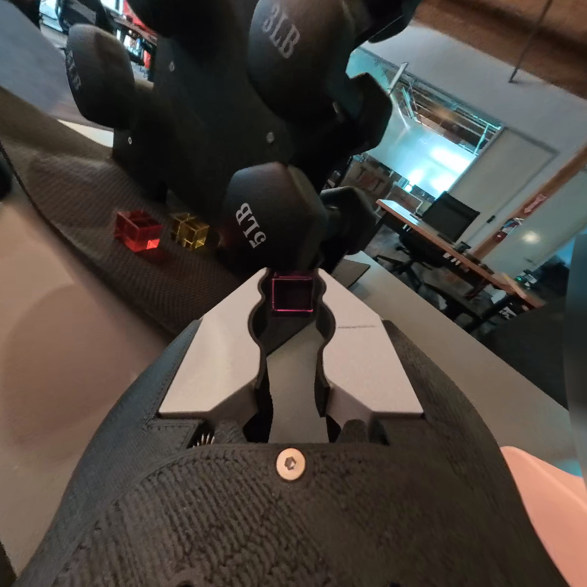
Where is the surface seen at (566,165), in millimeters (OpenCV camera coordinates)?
(3550, -1666, 3208)

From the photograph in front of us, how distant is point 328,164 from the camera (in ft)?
0.77

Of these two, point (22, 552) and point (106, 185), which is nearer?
point (22, 552)

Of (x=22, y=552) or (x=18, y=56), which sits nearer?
(x=22, y=552)

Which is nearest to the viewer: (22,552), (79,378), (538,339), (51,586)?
(51,586)

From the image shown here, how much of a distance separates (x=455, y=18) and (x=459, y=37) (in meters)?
0.28

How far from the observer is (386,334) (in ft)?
0.29

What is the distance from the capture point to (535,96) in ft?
13.29

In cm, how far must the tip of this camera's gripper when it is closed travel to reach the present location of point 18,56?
153.6

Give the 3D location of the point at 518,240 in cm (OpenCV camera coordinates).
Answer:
(416.9, -98.5, 457.2)

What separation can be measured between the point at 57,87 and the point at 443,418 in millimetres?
1686

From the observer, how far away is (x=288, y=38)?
5.37 inches

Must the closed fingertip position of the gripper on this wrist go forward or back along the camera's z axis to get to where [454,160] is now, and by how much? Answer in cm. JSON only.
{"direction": "forward", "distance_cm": 473.9}

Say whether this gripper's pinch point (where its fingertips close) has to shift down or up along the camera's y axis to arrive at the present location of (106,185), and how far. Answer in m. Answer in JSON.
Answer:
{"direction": "up", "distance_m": 0.099}

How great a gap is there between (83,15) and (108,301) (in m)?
3.69

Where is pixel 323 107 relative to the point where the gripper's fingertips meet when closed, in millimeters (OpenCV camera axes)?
(20, -106, 5)

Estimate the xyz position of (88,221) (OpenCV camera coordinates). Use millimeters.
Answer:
(-174, -61, 209)

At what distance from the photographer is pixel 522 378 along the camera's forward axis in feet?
1.51

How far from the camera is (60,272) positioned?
17.3 centimetres

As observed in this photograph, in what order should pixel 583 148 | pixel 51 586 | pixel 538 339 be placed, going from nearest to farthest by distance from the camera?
pixel 51 586, pixel 538 339, pixel 583 148

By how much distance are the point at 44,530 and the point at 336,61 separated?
0.842 ft

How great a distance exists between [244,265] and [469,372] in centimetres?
37.9

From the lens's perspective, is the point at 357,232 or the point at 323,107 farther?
the point at 357,232

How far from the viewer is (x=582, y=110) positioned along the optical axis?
3.85 m

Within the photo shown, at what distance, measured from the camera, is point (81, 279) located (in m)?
0.18

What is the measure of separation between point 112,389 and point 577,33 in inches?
214.96

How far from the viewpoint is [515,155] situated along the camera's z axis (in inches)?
174.61
